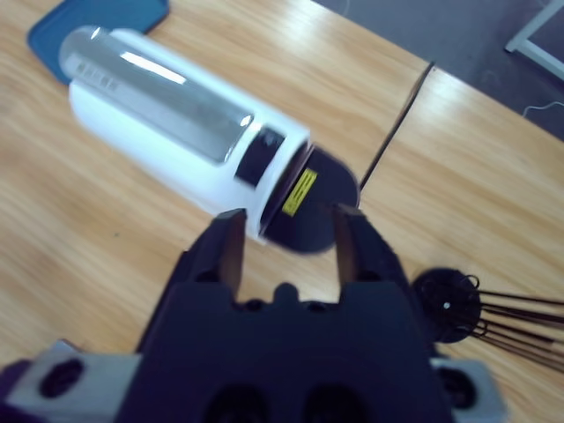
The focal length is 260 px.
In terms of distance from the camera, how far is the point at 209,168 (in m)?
0.201

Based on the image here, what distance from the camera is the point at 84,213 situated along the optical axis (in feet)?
1.337

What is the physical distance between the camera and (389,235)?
0.415 meters

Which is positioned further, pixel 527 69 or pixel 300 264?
pixel 527 69

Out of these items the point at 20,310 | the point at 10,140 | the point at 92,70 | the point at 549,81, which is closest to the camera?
the point at 92,70

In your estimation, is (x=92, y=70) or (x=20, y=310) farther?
(x=20, y=310)

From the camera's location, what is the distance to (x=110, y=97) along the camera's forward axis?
0.671ft

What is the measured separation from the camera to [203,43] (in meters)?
0.453

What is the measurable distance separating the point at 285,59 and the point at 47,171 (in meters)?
0.436

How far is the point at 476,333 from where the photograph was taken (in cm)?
39.1

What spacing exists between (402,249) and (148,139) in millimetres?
371

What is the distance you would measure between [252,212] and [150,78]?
0.435 feet

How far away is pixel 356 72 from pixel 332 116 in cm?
9.3

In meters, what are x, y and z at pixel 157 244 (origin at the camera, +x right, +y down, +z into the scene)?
(-0.203, 0.032, 0.404)

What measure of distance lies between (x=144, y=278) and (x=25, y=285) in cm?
18.5

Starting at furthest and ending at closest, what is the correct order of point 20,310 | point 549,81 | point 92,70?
point 549,81
point 20,310
point 92,70

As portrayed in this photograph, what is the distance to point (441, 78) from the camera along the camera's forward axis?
1.488ft

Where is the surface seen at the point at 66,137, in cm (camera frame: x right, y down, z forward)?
(-36.6, -14.3, 42.4)

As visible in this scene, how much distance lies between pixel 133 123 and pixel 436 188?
426mm

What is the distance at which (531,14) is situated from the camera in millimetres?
1352

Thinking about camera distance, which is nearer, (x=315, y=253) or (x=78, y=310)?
(x=315, y=253)

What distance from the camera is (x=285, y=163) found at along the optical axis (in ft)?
0.651

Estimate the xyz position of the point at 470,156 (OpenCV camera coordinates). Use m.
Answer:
(0.303, -0.113, 0.436)
